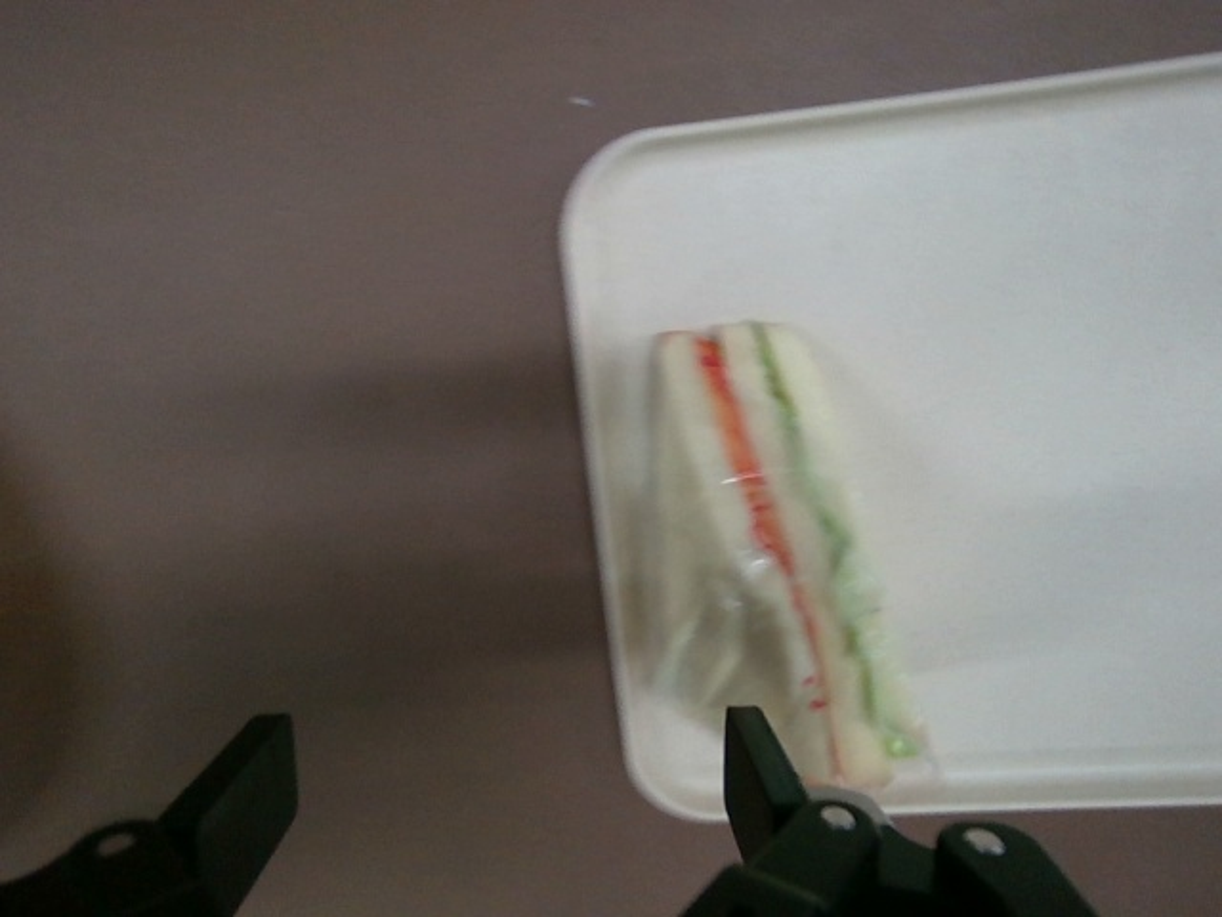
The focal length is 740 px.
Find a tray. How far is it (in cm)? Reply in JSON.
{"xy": [995, 256], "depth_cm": 25.3}
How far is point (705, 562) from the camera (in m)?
0.249
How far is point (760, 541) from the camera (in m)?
0.234
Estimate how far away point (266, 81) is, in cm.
25.9
